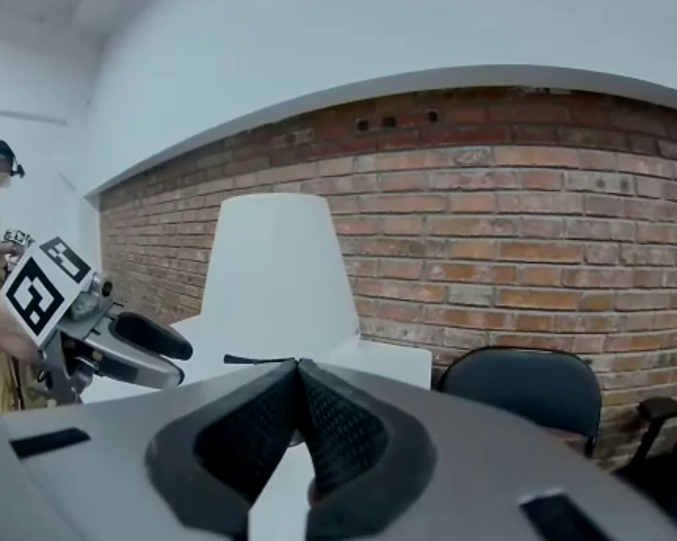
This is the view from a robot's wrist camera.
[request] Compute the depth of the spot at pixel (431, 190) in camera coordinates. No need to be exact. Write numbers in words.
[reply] Twenty-three inches.
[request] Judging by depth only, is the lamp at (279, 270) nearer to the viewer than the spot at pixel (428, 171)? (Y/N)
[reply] Y.
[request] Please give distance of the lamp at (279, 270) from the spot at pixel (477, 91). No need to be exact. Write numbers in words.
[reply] Twenty-seven inches.
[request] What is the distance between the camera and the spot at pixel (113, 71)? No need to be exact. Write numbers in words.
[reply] Thirty-four inches.
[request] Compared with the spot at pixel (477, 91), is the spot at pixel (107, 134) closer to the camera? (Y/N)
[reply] N.
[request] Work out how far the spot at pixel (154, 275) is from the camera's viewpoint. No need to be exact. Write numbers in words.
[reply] Forty-four inches.
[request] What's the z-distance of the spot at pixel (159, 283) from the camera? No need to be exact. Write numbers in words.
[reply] Forty-four inches.
